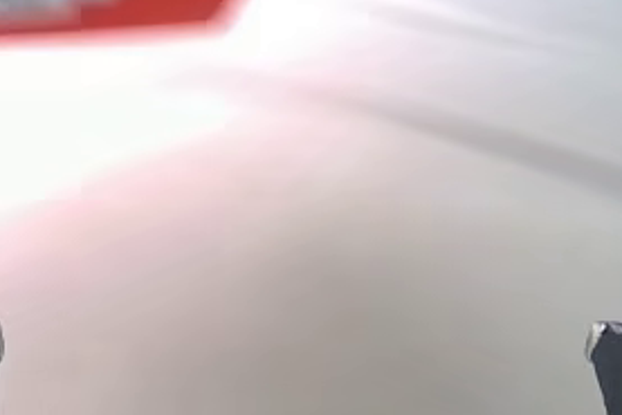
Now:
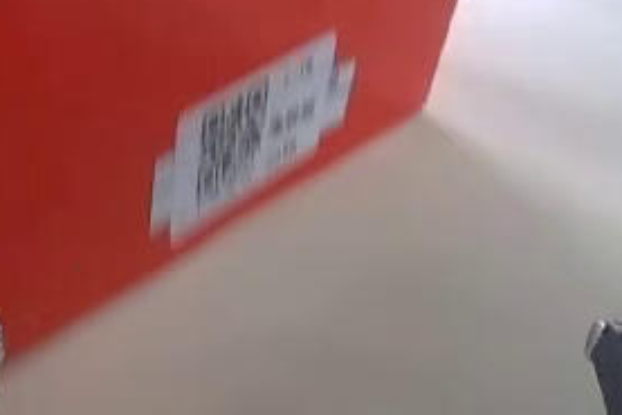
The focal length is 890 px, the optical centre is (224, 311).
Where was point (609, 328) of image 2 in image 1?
on the gripper
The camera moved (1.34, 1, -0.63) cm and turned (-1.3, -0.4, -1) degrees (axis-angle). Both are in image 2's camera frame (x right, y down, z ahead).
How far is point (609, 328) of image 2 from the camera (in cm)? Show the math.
Match in image 1: it moves with the camera, so can't triangulate
Estimated depth ≈ 9.9 cm
